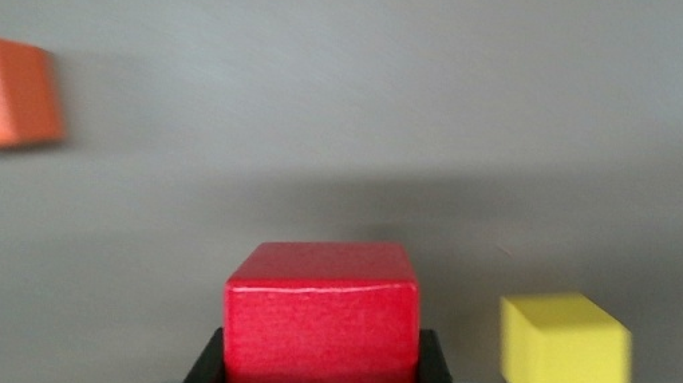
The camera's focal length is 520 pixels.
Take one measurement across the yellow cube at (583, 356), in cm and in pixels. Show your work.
Real span ≈ 7.2 cm
Opposite edges: (501, 356), (630, 356)
Span in the image = 630 - 501 = 129 px
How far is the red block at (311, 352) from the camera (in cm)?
14.0
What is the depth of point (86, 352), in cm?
29.8
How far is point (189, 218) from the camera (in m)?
0.29
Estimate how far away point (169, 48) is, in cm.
28.2
